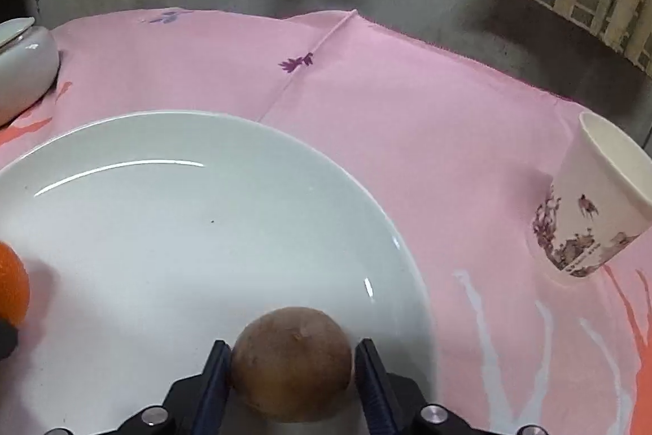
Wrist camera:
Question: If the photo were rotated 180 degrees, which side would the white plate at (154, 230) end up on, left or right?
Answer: Right

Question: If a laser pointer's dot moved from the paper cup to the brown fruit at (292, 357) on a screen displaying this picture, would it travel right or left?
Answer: Left

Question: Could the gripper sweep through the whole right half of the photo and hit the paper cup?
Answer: Yes

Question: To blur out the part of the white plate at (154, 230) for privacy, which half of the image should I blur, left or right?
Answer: Left

